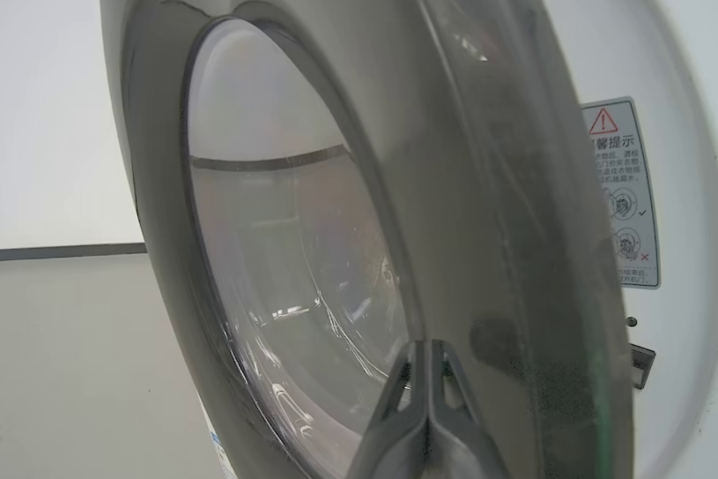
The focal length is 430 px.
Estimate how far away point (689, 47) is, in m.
0.136
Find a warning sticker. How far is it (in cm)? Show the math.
Pixel: (610, 116)
Edges: (606, 101), (649, 287)
Size in the image = √((649 − 606)² + (287 − 101)²) = 191 px
Real size ≈ 8.0 cm
Distance = focal length × real size / size in the image = 430 × 8.0 / 191 = 18.0 cm
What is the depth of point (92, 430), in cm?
76.6
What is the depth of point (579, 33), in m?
0.165
